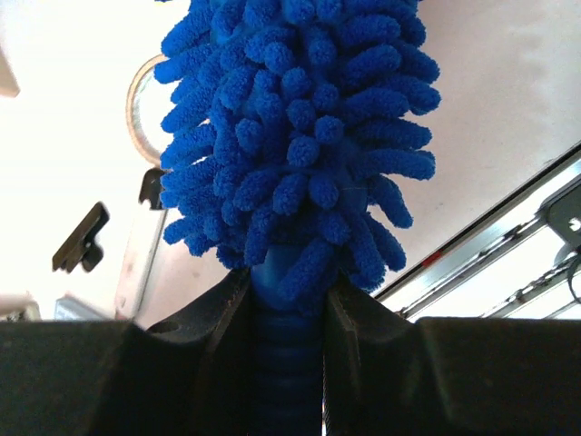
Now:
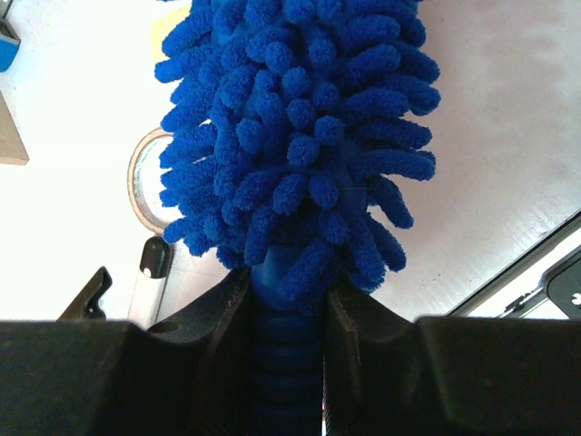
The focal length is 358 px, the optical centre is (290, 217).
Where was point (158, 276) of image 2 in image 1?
[157, 207]
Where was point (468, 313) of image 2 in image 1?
[466, 242]
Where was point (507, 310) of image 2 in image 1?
[505, 238]
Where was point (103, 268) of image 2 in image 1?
[100, 203]
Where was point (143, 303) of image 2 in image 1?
[142, 236]
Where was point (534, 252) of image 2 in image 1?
[535, 181]
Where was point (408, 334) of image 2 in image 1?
on the gripper
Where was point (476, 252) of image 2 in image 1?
[478, 182]
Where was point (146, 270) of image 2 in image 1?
[146, 201]
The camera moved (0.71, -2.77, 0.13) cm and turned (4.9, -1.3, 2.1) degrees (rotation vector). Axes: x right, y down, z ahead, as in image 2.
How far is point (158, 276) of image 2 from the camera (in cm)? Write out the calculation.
Same point in image 1: (157, 207)
Lens distortion: small
With the camera's turn undone = (157, 207) rotated by (-4.9, 1.3, -2.1) degrees = (166, 242)
Parallax in y = 242 − 276 = -34 px
Pixels from centre = 242 − 217 = 25 px
Depth = (focal length × move down − pixels from centre × move ahead) / parallax = (358 × (-2.77) − 25 × 0.13) / (-34) = (-991.66 − 3.25) / (-34) = -994.91 / (-34) = 29.3 cm
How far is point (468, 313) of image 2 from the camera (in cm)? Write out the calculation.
Same point in image 1: (466, 242)
Lens distortion: small
With the camera's turn undone = (466, 242) rotated by (-4.9, 1.3, -2.1) degrees = (479, 267)
Parallax in y = 267 − 313 = -46 px
Pixels from centre = 267 − 217 = 50 px
Depth = (focal length × move down − pixels from centre × move ahead) / parallax = (358 × (-2.77) − 50 × 0.13) / (-46) = (-991.66 − 6.5) / (-46) = -998.16 / (-46) = 21.7 cm
